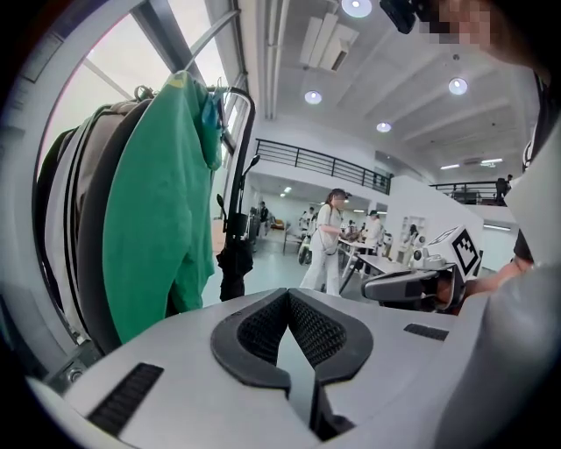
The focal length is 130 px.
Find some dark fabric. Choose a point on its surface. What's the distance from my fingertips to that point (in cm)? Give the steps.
Where the fingertips would meet: pixel (292, 285), depth ≈ 11.0 cm
Dark fabric: pixel (234, 260), depth ≈ 32.3 cm
Forward = object depth − fingertip depth = 32.3 − 11.0 = 21.3 cm
Right of the fingertips ≈ -13.5 cm
Down from the fingertips ≈ 3.9 cm
Straight-line distance = √(forward² + right² + down²) = √(21.3² + (-13.5)² + 3.9²) = 25.5 cm
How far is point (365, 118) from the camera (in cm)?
388.2
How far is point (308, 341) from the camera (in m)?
0.069
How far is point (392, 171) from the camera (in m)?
4.827
